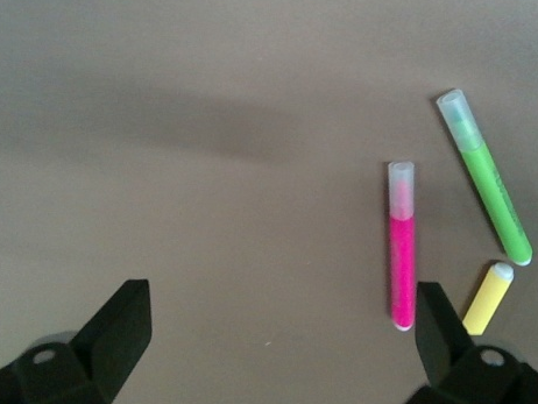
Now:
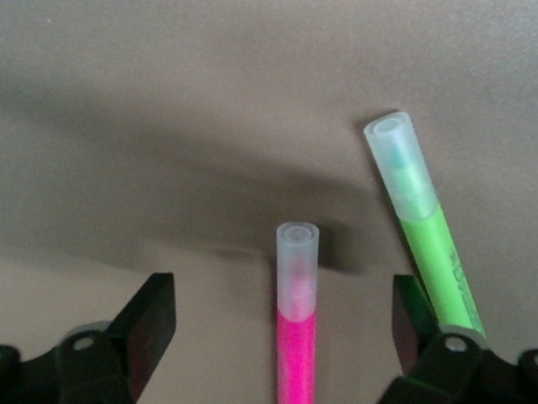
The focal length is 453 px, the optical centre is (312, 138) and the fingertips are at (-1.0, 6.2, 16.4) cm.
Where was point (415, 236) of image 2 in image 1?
[470, 161]
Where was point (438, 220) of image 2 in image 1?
[483, 150]
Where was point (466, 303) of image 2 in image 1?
[505, 201]
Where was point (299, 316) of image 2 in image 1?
[404, 216]
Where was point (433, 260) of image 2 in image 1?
[483, 175]
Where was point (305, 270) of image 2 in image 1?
[407, 189]
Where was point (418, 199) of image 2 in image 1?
[471, 138]
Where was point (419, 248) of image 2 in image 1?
[473, 168]
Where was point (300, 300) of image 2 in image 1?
[404, 207]
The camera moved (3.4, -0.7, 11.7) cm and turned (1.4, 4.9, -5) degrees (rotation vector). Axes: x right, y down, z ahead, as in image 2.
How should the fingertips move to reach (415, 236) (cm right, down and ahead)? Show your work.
Same point in image 1: (470, 161)
Lens distortion: small
Corrected for the turn = (470, 161) rotated by (-1.4, -4.9, 5) degrees = (425, 183)
Disparity in y = 183 - 236 = -53 px
Pixels from centre = 183 - 138 = 45 px
Depth = (focal length · move down - pixels from centre · move ahead) / disparity = (453 · (-0.7) - 45 · 11.7) / (-53) = (-317.1 - 526.5) / (-53) = -843.6 / (-53) = 15.9 cm
Right of the camera = (x - centre x) · depth / focal length = (415 - 312) · 15.9 / 453 = 3.6 cm
Down from the camera = (y - centre y) · depth / focal length = (236 - 138) · 15.9 / 453 = 3.4 cm
Offset = (right, down, depth) - fingertips = (3.6, 3.4, 15.9) - (-1.0, 6.2, 16.4) = (4.6, -2.8, -0.5) cm
If I closed now, would that point be between the fingertips? no
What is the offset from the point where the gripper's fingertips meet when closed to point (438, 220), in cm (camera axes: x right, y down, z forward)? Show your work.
Same point in image 1: (483, 150)
Lens distortion: small
Corrected for the turn = (483, 150) rotated by (-1.4, -4.9, 5) degrees = (438, 173)
Disparity in y = 173 - 220 = -47 px
Pixels from centre = 173 - 138 = 35 px
Depth = (focal length · move down - pixels from centre · move ahead) / disparity = (453 · (-0.7) - 35 · 11.7) / (-47) = (-317.1 - 409.5) / (-47) = -726.6 / (-47) = 15.5 cm
Right of the camera = (x - centre x) · depth / focal length = (438 - 312) · 15.5 / 453 = 4.3 cm
Down from the camera = (y - centre y) · depth / focal length = (220 - 138) · 15.5 / 453 = 2.8 cm
Offset = (right, down, depth) - fingertips = (4.3, 2.8, 15.5) - (-1.0, 6.2, 16.4) = (5.3, -3.4, -0.9) cm
If I closed now, would that point be between the fingertips? no
